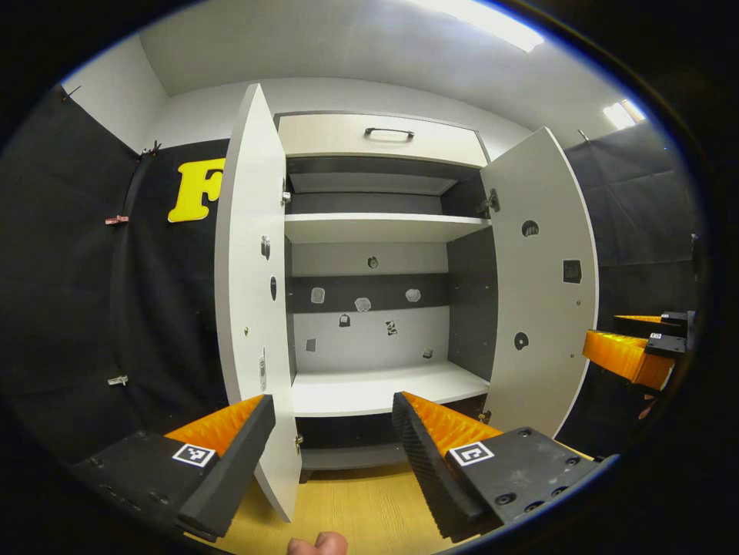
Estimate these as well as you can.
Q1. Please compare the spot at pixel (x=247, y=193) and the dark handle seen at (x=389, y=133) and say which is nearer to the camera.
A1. spot at pixel (x=247, y=193)

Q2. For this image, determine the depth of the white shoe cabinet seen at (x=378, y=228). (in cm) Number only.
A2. 57.0

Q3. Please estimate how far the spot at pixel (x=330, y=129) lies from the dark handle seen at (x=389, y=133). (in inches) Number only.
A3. 5.2

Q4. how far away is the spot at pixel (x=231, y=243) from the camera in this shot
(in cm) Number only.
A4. 18.8

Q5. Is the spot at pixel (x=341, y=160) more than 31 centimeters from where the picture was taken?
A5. Yep.

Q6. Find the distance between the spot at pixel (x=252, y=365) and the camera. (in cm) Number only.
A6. 22.0

